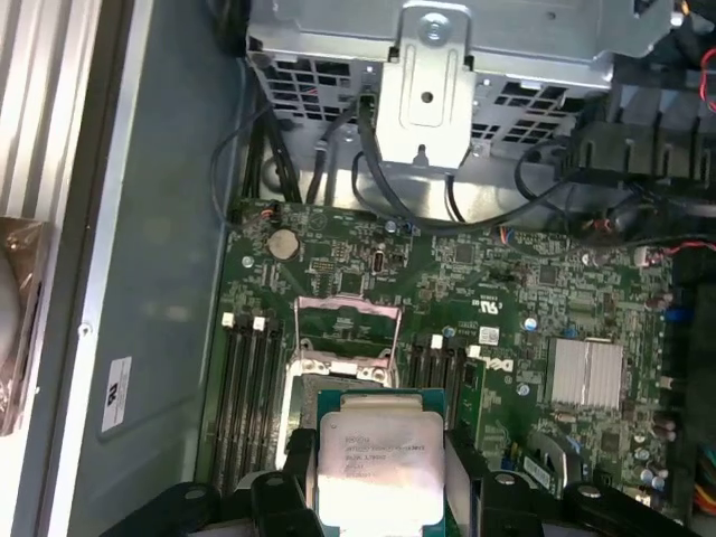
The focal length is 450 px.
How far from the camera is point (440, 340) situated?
0.281 metres

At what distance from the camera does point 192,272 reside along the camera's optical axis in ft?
0.847

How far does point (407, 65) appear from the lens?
229 mm

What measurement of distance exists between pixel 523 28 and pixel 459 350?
0.190m

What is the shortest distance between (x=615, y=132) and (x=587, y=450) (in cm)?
20.1

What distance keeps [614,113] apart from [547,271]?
4.27 inches

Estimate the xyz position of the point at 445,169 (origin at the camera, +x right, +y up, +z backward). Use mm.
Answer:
(47, 54, -229)

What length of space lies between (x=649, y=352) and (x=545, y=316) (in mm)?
73

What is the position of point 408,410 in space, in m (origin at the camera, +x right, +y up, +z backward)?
(0.019, -0.047, -0.154)

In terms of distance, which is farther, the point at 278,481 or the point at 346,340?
the point at 346,340

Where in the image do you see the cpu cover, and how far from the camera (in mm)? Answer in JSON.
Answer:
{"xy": [347, 322], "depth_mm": 301}

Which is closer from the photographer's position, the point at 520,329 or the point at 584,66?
the point at 584,66

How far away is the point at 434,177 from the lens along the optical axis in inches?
12.62

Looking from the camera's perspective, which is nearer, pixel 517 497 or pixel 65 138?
pixel 517 497

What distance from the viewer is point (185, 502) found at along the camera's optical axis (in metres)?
0.101

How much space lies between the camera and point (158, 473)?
24.9 centimetres

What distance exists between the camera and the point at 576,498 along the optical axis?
0.103 m

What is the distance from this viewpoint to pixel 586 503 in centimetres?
10.0
